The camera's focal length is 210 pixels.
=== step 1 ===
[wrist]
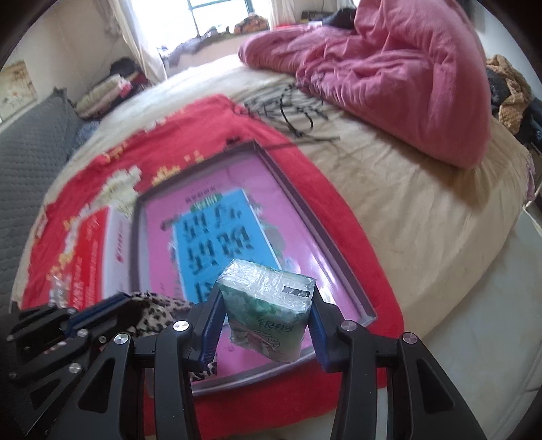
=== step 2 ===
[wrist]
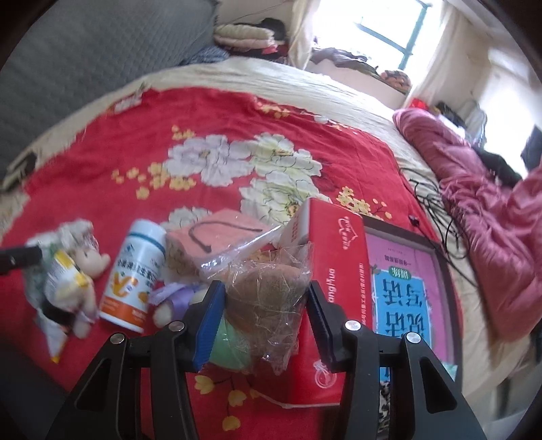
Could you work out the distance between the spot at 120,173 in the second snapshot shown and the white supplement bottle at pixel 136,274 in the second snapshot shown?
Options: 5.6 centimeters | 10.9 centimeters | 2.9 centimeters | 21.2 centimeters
21.2 centimeters
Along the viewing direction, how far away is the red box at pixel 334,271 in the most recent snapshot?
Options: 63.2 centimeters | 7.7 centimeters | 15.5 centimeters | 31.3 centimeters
15.5 centimeters
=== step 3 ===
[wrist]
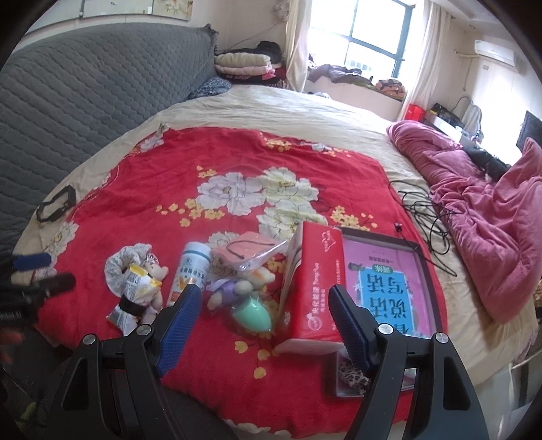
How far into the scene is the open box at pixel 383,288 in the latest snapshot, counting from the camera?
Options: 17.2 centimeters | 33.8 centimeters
33.8 centimeters
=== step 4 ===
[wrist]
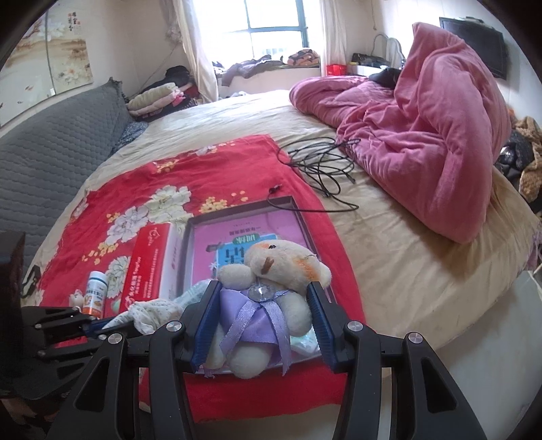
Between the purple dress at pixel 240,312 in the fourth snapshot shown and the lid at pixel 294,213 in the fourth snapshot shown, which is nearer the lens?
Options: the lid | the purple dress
the purple dress
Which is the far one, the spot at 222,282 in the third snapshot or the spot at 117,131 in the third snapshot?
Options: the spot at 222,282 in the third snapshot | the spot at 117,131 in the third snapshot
the spot at 117,131 in the third snapshot
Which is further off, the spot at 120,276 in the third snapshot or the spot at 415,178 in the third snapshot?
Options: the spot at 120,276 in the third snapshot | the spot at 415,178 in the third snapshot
the spot at 415,178 in the third snapshot
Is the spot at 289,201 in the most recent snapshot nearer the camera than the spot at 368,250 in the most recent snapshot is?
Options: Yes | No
No
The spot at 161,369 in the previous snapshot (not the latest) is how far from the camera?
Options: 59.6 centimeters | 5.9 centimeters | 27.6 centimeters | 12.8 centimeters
5.9 centimeters
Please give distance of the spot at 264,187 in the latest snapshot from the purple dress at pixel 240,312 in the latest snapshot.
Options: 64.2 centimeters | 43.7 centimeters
43.7 centimeters
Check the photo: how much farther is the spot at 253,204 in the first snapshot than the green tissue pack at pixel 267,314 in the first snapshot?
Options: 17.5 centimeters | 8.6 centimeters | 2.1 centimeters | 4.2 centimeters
17.5 centimeters
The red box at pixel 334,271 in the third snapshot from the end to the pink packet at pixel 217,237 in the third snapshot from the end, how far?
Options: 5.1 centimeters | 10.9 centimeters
10.9 centimeters
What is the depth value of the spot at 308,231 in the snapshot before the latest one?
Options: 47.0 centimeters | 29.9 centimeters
29.9 centimeters
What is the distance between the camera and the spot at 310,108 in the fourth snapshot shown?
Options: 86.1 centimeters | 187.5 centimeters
86.1 centimeters
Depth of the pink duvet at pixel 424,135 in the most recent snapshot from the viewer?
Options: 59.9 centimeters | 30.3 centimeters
30.3 centimeters
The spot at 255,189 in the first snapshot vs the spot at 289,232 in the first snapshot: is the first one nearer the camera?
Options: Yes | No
No
